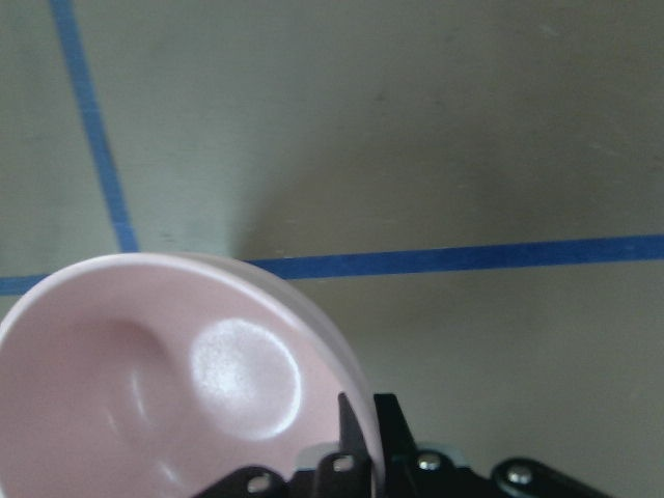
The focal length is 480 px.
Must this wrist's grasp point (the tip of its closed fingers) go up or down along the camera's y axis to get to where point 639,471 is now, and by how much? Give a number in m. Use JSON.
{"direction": "down", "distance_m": 0.037}

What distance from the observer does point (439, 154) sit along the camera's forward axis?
18.2cm

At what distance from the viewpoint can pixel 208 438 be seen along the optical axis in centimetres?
16.6

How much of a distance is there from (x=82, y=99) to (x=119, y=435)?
0.137 meters

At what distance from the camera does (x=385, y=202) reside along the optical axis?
191 millimetres

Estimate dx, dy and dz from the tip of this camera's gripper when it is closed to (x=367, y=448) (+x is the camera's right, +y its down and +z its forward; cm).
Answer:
(-0.4, -1.1, -4.6)

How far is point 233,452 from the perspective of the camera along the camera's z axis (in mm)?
170

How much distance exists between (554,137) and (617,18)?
0.137 feet

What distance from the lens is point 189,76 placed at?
0.190m

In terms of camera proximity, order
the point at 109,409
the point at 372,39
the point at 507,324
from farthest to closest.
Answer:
the point at 507,324 → the point at 372,39 → the point at 109,409

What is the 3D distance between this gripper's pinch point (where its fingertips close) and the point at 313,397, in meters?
0.021

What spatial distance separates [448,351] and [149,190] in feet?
0.479

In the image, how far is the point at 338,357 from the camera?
12.5 cm

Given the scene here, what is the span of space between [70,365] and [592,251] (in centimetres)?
18.3

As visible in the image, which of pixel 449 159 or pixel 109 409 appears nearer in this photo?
pixel 109 409

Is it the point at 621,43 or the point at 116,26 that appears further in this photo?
the point at 116,26

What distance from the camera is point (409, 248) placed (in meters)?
0.195

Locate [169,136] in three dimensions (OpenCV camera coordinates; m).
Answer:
(-0.068, -0.048, 0.200)

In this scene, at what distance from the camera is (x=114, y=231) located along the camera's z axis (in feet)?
0.718

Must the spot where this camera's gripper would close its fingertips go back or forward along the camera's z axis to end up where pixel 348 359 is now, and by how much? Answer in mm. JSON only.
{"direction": "back", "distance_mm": 30}

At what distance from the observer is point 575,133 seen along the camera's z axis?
0.561ft

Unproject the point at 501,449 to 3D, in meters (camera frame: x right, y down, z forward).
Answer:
(0.075, 0.089, 0.214)

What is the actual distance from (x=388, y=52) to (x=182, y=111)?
3.36 inches

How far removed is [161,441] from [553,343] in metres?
0.153

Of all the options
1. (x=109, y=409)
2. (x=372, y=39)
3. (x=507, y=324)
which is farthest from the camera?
(x=507, y=324)

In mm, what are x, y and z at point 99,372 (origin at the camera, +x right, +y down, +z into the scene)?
(-73, 38, 150)

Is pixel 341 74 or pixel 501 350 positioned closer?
pixel 341 74
